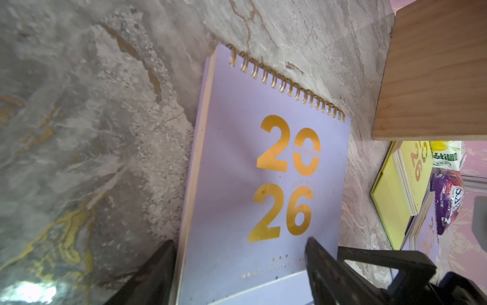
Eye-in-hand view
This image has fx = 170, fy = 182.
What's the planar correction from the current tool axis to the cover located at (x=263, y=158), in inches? 0.6 inches right, 1.2 inches up.
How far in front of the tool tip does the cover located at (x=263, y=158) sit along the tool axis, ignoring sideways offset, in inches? Approx. 1.5 inches.
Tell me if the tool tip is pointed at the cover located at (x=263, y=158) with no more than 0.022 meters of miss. Nope
